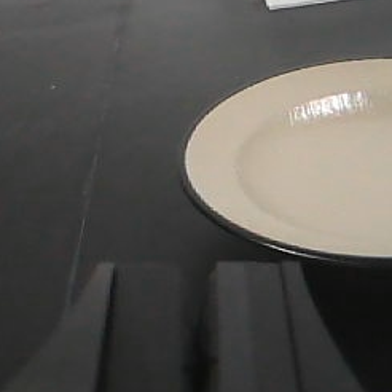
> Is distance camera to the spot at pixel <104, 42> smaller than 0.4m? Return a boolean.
false
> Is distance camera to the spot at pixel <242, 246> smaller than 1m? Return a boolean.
true
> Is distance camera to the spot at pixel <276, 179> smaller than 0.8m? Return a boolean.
true
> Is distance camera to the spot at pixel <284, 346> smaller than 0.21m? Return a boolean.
true
